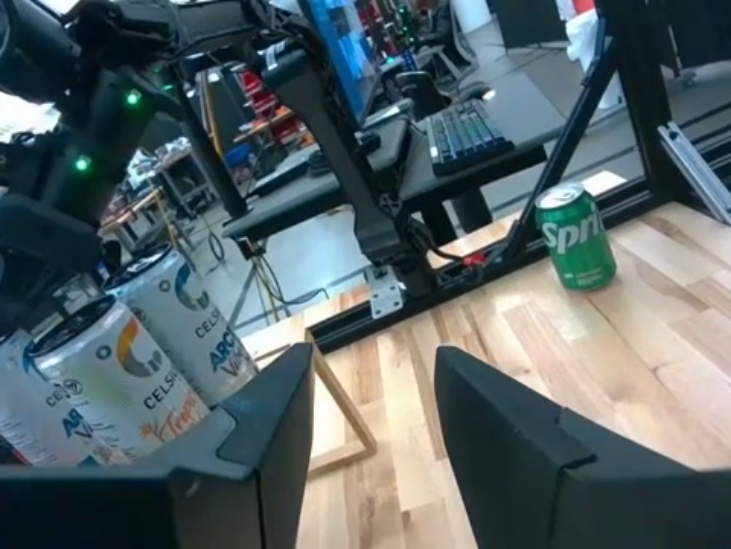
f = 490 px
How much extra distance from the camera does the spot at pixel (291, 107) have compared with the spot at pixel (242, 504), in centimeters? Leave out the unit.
55.6

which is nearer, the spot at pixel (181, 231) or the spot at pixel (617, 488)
spot at pixel (617, 488)

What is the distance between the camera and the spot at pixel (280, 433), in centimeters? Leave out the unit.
6.8

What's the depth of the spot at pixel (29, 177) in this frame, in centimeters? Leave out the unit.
31.6

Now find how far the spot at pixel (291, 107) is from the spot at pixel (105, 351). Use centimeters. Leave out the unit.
43.3

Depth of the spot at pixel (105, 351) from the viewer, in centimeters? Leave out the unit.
25.4

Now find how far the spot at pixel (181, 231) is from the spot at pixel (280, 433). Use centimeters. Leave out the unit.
520.1

